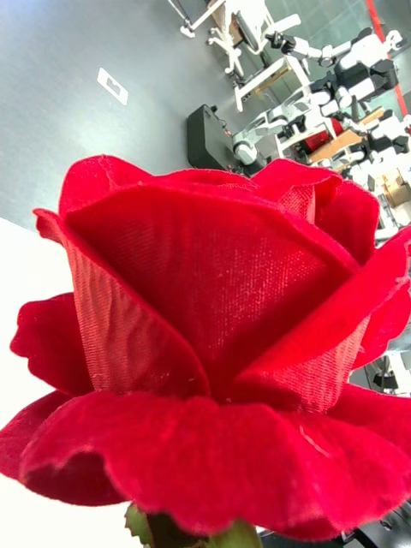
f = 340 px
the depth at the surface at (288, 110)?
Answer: approx. 2.51 m
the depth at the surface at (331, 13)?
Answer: approx. 5.19 m
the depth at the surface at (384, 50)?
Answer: approx. 2.06 m
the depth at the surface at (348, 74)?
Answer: approx. 2.18 m
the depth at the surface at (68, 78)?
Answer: approx. 1.84 m
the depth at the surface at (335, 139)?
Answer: approx. 5.01 m
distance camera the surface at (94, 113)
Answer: approx. 1.91 m
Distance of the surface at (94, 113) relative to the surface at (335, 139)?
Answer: approx. 4.19 m
